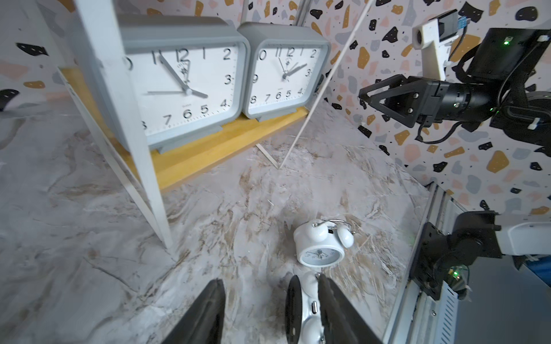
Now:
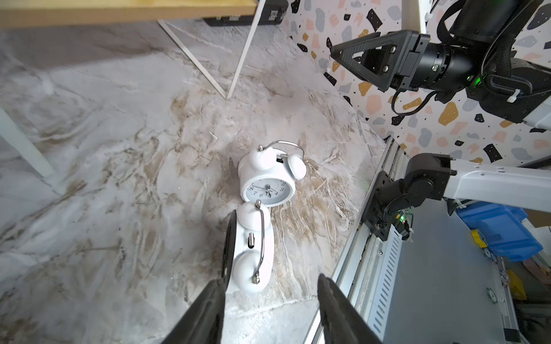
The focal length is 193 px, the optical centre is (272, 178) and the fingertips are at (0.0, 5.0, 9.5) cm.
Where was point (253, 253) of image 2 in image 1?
[317, 319]
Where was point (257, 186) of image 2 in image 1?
[311, 252]
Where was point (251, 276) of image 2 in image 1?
[318, 340]
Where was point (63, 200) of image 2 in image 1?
[177, 265]
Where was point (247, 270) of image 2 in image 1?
[314, 335]
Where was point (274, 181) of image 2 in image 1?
[326, 249]
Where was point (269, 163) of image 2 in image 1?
[323, 237]
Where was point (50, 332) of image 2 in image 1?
out of view
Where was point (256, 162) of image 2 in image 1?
[312, 235]
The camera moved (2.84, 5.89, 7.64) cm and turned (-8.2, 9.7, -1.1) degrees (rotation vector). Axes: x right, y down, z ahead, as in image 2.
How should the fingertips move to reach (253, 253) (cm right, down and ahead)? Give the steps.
Same point in image 1: (317, 319)
Lens distortion: small
Without the rotation = (317, 319) rotated by (8.2, -9.7, 1.1) degrees = (279, 278)
Parallax in x = 279 - 253 = 26 px
Pixels from centre = 279 - 272 = 7 px
Depth = (focal length · move right - pixels from centre · move ahead) / parallax = (193 · 2.84 - 7 · 7.64) / 26 = (548.12 - 53.48) / 26 = 494.64 / 26 = 19.0 cm
Right of the camera ≈ -1.8 cm
Down from the camera ≈ 6.9 cm
From the fingertips = (right, down, depth) - fingertips = (-1.8, 6.9, 19.0) - (0.0, 5.0, 9.5) = (-1.8, 1.9, 9.5) cm
Would the fingertips close on that exact spot? no
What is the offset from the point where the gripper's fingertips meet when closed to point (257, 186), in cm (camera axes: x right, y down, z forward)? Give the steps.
Same point in image 1: (311, 252)
Lens distortion: small, but non-square pixels can throw off triangulation
Depth ≈ 26.6 cm
Right of the camera = (x - centre x) · depth / focal length = (257 - 272) · 26.6 / 193 = -2.1 cm
Down from the camera = (y - centre y) · depth / focal length = (186 - 178) · 26.6 / 193 = 1.1 cm
From the fingertips = (right, down, depth) - fingertips = (-2.1, 1.1, 26.6) - (0.0, 5.0, 9.5) = (-2.1, -3.9, 17.1) cm
Would the fingertips close on that exact spot? no
